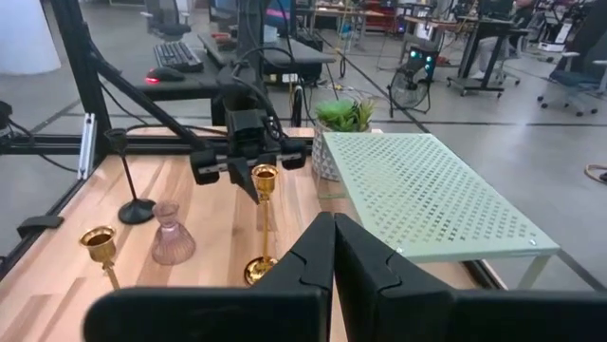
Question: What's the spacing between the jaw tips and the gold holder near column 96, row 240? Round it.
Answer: 31 centimeters

